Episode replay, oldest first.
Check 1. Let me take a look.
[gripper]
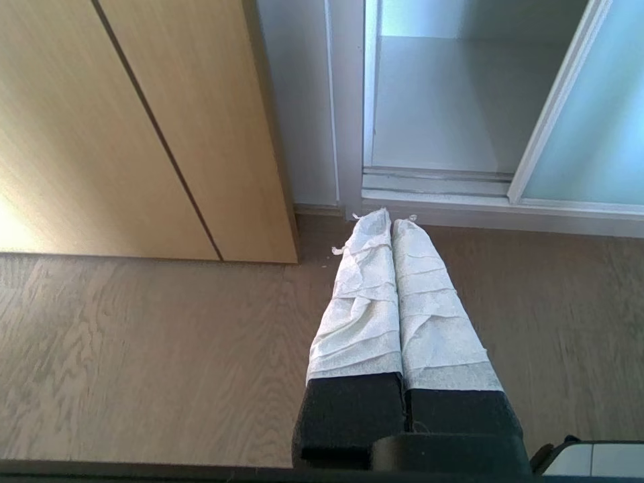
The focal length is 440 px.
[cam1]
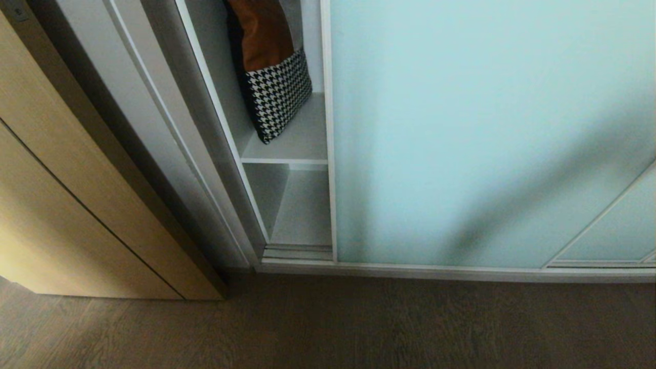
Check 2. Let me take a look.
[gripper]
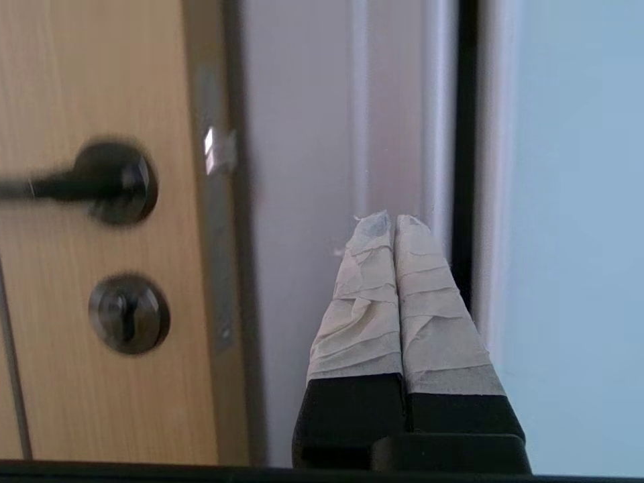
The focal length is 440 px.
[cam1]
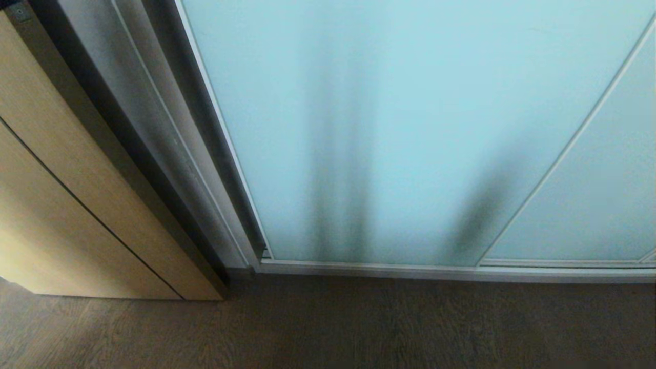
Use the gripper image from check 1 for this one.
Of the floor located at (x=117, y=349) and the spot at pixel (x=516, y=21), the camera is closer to the floor located at (x=117, y=349).
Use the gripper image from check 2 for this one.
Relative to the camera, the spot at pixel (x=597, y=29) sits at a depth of 12 inches.
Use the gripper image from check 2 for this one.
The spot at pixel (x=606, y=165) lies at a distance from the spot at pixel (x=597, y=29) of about 4 inches.
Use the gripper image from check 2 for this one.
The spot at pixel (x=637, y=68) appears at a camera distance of 12 inches.
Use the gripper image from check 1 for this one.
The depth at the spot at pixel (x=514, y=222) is 34 inches.
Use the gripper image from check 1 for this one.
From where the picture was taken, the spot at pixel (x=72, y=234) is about 32 inches away.
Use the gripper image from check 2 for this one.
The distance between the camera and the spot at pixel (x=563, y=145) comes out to 13 inches.
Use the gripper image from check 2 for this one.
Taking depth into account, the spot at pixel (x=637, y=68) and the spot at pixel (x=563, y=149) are 3 inches apart.
